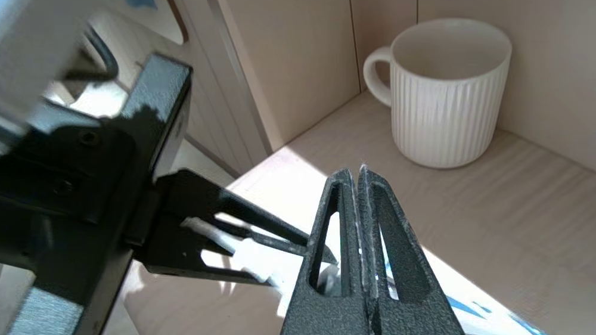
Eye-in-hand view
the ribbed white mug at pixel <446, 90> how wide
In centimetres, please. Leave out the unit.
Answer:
10.0
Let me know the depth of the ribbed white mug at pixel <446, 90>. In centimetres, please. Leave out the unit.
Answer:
27.5
